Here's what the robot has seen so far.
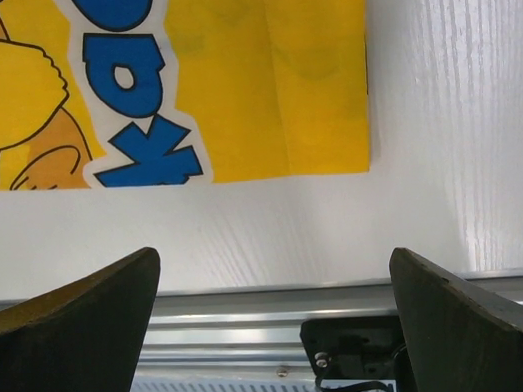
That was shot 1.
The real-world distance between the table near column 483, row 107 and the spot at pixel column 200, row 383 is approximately 35.3 cm.
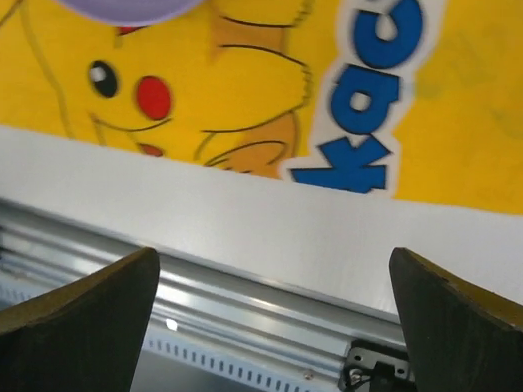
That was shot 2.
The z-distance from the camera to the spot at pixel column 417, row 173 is 27.2 cm.
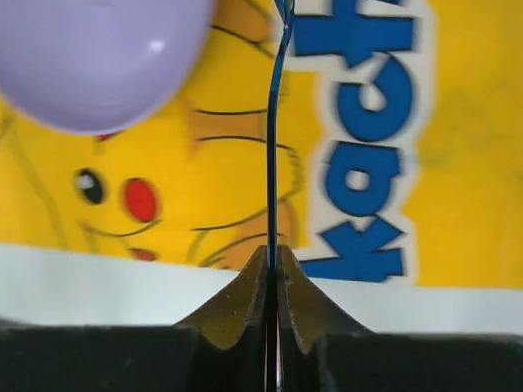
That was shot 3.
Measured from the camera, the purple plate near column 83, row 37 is 26.7 cm away.
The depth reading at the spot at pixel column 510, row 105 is 19.1 cm.
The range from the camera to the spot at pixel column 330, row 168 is 23.7 cm.
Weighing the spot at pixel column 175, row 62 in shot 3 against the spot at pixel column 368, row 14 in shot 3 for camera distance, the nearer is the spot at pixel column 368, row 14 in shot 3.
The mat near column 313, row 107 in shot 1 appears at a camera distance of 19.7 cm.
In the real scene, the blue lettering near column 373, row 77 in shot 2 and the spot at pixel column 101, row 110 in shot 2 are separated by 22.1 cm, point to point.
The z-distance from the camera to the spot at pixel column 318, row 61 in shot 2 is 26.0 cm.
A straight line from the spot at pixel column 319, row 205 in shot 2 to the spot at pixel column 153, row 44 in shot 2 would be 17.3 cm long.
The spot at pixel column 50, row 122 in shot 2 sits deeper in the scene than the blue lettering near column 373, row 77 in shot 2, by 10.4 cm.
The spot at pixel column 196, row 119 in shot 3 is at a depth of 25.9 cm.
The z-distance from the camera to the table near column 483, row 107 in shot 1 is 18.0 cm.
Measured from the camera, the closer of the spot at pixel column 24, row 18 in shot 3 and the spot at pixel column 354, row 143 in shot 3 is the spot at pixel column 354, row 143 in shot 3.
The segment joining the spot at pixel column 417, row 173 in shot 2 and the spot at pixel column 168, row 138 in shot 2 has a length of 19.6 cm.
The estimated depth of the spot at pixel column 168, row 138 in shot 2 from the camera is 32.5 cm.
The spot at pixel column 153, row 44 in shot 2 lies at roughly 29.1 cm from the camera.
